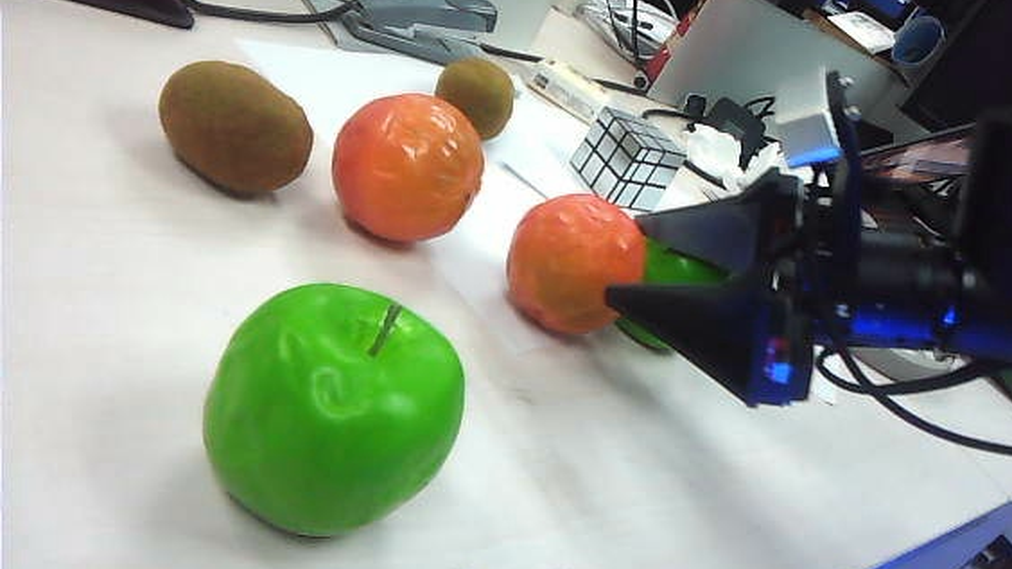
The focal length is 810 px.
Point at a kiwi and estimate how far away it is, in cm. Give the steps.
Position in the image: (241, 135)
Endpoints: (200, 173), (268, 80)
Span in the image = sqrt((268 - 200)^2 + (173 - 80)^2) = 115 px
Actual span ≈ 5.5 cm
Distance = focal length * actual span / span in the image = 810 * 5.5 / 115 = 38.7 cm
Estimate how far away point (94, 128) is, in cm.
38.0
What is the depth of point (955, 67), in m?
1.18
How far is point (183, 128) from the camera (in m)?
0.37
